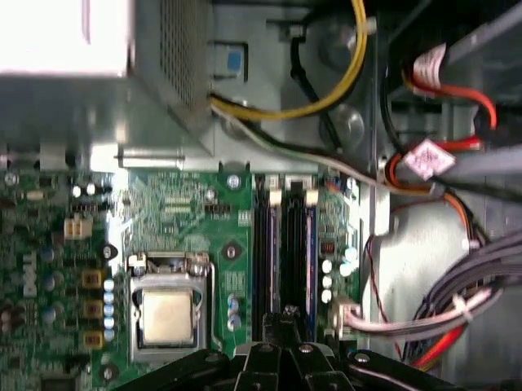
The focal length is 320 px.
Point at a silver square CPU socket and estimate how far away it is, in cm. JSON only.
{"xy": [167, 325], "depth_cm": 19.3}
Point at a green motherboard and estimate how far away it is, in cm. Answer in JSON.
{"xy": [131, 268], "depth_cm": 19.4}
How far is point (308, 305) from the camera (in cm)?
18.8
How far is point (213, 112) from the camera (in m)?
0.207
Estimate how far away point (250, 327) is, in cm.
20.1
